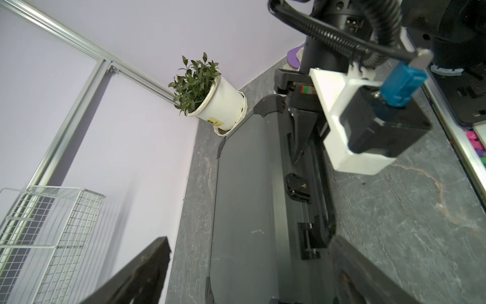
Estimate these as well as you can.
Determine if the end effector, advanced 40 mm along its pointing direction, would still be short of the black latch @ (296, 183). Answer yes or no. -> Yes
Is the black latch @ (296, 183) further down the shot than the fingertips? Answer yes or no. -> No
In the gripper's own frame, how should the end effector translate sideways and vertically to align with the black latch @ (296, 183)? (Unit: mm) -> Right by 58 mm; down by 30 mm
